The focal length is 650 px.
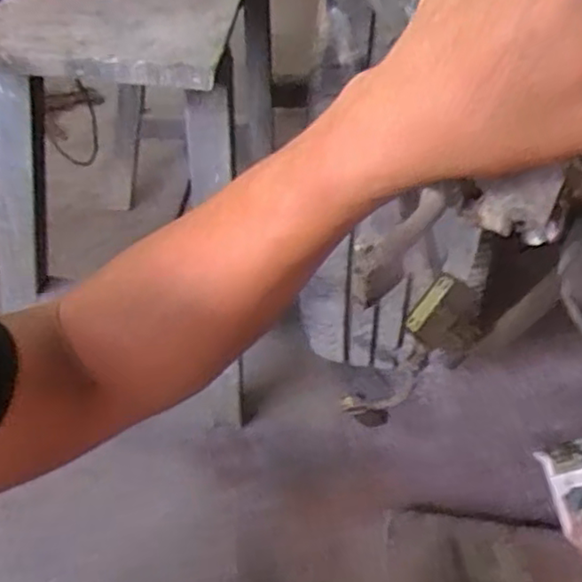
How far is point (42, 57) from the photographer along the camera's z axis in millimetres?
608

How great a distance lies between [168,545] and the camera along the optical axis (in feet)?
2.984

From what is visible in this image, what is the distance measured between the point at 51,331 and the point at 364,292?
265 millimetres

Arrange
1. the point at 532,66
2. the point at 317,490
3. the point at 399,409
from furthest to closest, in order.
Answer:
1. the point at 399,409
2. the point at 317,490
3. the point at 532,66

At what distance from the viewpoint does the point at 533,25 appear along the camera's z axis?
17.5cm

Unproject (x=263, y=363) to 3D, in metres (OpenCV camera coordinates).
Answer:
(-0.050, 0.129, 1.178)

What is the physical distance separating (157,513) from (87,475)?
0.122 meters

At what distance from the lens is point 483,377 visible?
44.75 inches

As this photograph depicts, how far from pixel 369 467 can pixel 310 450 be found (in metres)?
0.095

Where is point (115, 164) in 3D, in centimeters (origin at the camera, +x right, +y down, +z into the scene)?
(-39.4, -28.5, 146.9)

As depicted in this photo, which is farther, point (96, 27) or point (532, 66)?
point (96, 27)

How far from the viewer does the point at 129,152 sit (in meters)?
1.443

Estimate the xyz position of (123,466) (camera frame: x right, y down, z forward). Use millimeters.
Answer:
(-246, 257, 981)

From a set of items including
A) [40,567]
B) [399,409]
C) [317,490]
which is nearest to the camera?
[40,567]

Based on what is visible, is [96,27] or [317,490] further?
[317,490]

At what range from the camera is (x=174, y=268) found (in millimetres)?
299

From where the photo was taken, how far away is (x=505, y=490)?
0.983m

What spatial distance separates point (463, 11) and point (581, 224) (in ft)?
0.519

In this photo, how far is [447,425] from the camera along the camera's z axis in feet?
3.560

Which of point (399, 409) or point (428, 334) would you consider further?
point (399, 409)

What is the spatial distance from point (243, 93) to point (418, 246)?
2.182 ft

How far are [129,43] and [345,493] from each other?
27.00 inches

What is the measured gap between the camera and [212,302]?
11.68 inches
